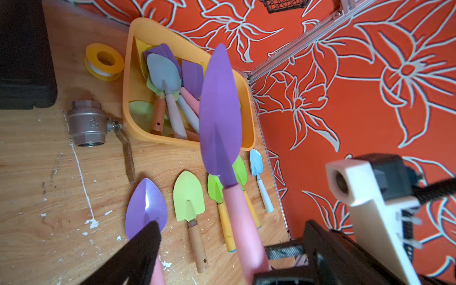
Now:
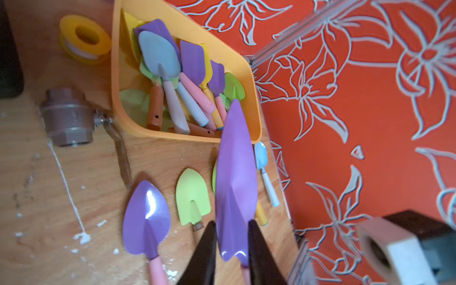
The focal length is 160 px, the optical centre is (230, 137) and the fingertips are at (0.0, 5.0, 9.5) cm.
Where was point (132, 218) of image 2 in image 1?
[134, 210]
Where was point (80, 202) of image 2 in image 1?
[92, 193]
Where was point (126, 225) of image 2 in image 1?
[128, 216]
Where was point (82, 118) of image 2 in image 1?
[98, 123]
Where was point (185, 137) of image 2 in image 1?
[183, 142]
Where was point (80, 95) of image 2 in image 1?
[97, 105]
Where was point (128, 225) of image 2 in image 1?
[129, 216]
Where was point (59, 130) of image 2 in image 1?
[80, 132]
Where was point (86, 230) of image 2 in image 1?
[95, 217]
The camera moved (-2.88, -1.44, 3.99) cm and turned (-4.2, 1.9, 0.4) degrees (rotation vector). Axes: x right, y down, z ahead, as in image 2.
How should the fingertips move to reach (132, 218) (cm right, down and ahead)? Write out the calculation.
Same point in image 1: (134, 210)
Lens distortion: small
Corrected for the turn = (134, 210) rotated by (4.2, -1.9, -0.4) degrees = (130, 198)
Shift in y = 198 - 218 = -20 px
Pixels from centre = 198 - 137 = 61 px
Depth = (focal length · move down - pixels from centre · move ahead) / shift = (160 · (-1.44) - 61 · 3.99) / (-20) = (-230.4 - 243.39) / (-20) = -473.79 / (-20) = 23.7 cm
Right of the camera ≈ -14.6 cm
Down from the camera ≈ 11.2 cm
Offset = (right, down, depth) - fingertips = (-14.6, 11.2, 23.7) - (0.0, 5.0, 9.5) = (-14.6, 6.2, 14.2) cm
Would the fingertips close on that exact spot? no
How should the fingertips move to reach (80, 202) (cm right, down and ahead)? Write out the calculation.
Same point in image 1: (92, 193)
Lens distortion: small
Corrected for the turn = (92, 193) rotated by (4.2, -1.9, -0.4) degrees = (86, 183)
Shift in y = 183 - 202 = -19 px
Pixels from centre = 183 - 137 = 46 px
Depth = (focal length · move down - pixels from centre · move ahead) / shift = (160 · (-1.44) - 46 · 3.99) / (-19) = (-230.4 - 183.54) / (-19) = -413.94 / (-19) = 21.8 cm
Right of the camera ≈ -20.5 cm
Down from the camera ≈ 8.3 cm
Offset = (right, down, depth) - fingertips = (-20.5, 8.3, 21.8) - (0.0, 5.0, 9.5) = (-20.5, 3.3, 12.3) cm
Would the fingertips close on that exact spot? no
